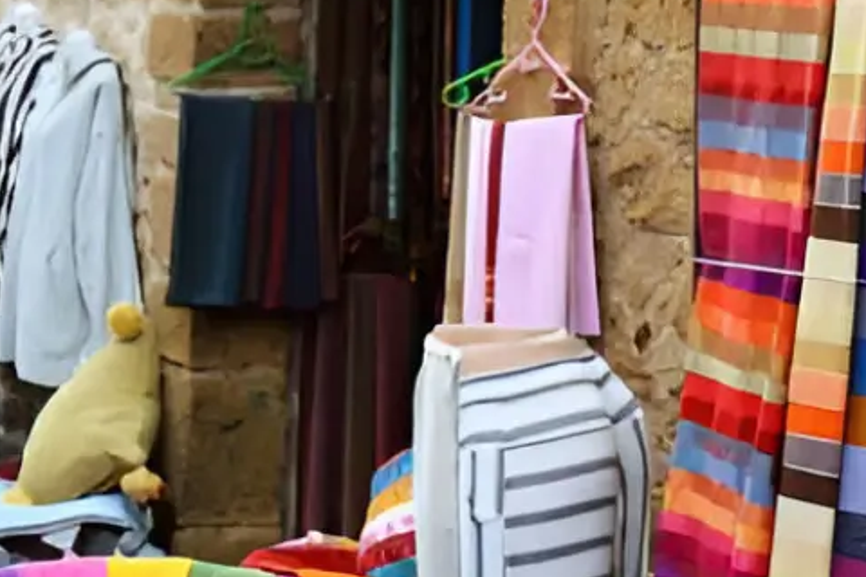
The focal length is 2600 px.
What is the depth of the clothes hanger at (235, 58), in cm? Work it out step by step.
Edge pixels: (170, 81), (305, 78)
True size: about 32.1 cm
Apparent size = sqrt((305 - 170)^2 + (81 - 78)^2) = 135 px
Depth = focal length * true size / apparent size = 2600 * 32.1 / 135 = 618.2 cm
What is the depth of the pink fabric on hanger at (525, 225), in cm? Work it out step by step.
Edge pixels: (531, 117), (529, 328)
True size: about 37.4 cm
Apparent size = sqrt((531 - 529)^2 + (328 - 117)^2) = 211 px
Depth = focal length * true size / apparent size = 2600 * 37.4 / 211 = 460.9 cm
